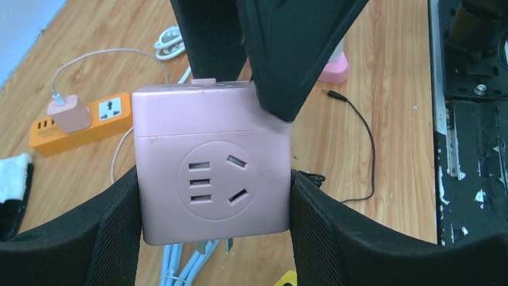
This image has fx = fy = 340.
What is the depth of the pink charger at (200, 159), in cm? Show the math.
Actual size ≈ 5.5 cm
Opposite edges: (137, 166), (290, 151)
Size in the image = √((290 − 137)² + (166 − 151)²) = 154 px
Depth = focal length × actual size ÷ size in the image = 340 × 5.5 ÷ 154 = 12.1 cm
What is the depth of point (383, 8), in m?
0.528
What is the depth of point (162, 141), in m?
0.118
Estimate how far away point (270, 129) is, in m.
0.121
